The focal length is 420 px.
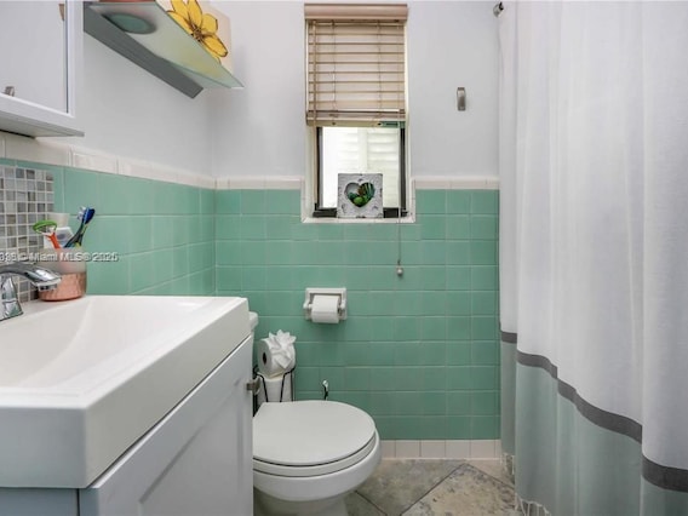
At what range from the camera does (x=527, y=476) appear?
1376 millimetres

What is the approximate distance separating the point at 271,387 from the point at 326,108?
4.05 ft

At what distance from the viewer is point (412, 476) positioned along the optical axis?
1784mm

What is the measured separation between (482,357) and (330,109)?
1.31 metres

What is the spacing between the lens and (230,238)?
188 centimetres

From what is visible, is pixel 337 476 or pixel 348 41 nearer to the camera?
pixel 337 476

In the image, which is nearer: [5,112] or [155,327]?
[5,112]

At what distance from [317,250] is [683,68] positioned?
138 centimetres

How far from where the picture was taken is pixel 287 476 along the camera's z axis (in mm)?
1197

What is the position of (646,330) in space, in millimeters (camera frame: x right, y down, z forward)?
(550, 131, 751)

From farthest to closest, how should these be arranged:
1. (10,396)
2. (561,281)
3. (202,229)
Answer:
(202,229)
(561,281)
(10,396)

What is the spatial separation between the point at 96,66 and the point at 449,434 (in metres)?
1.91

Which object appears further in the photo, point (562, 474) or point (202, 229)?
point (202, 229)

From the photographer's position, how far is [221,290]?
1899 millimetres

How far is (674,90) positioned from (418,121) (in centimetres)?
119

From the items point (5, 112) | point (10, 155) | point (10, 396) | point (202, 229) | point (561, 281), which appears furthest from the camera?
point (202, 229)

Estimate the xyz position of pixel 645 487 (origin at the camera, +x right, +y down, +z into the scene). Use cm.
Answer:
(56, 43, 77)

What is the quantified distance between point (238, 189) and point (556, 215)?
129cm

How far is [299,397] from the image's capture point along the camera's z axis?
1.89m

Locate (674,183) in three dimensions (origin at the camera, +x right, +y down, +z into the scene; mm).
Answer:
(572, -129, 715)

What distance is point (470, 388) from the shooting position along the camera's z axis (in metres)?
1.89

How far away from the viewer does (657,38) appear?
0.75 meters

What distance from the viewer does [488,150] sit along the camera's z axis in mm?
1844
